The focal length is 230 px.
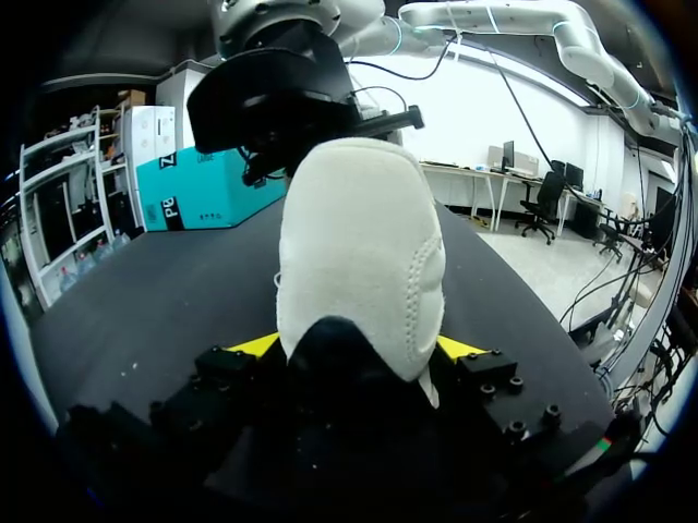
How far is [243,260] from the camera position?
0.252 metres

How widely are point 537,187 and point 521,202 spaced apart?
1.613 feet

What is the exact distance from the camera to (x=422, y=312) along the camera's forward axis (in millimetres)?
74

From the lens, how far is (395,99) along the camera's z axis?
2.511 meters

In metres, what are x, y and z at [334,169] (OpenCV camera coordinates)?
(-0.007, -0.029, 0.072)

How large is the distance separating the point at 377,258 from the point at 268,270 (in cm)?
19.0

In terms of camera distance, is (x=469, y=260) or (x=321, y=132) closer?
(x=321, y=132)

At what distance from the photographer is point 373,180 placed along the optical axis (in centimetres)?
7.1

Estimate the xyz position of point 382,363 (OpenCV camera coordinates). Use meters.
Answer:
(0.009, 0.034, 0.068)

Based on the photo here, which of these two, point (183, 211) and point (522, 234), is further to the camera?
point (522, 234)

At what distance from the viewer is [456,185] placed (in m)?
3.052

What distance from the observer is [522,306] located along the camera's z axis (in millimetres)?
170

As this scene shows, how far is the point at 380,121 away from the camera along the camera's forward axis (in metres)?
0.121

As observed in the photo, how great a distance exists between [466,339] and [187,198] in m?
0.466

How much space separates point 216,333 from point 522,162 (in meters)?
3.930

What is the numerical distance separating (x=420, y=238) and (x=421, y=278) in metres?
0.013

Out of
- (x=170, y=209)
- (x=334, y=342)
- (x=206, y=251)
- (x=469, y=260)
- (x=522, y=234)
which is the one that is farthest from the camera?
(x=522, y=234)

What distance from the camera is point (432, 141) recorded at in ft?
8.982

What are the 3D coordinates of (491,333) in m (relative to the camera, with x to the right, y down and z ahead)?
(0.104, 0.059, 0.145)

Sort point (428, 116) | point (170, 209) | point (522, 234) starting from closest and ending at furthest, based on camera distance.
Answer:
point (170, 209) < point (522, 234) < point (428, 116)

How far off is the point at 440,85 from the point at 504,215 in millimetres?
2161

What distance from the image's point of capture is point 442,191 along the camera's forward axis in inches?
122.80
